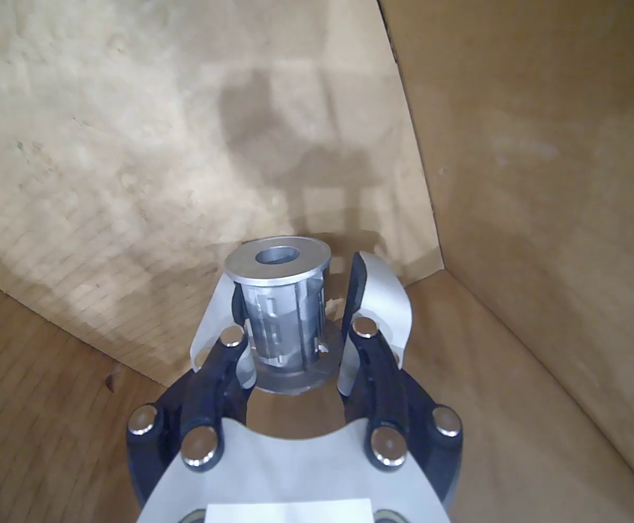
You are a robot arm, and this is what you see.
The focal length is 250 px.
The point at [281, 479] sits 2.4 in from the camera.
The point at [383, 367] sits 3.3 in from the camera.
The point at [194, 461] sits 2.3 in from the camera.
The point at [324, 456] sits 2.5 in from the camera.
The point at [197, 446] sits 2.4 in from the camera.
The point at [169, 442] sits 2.8 in from the camera.
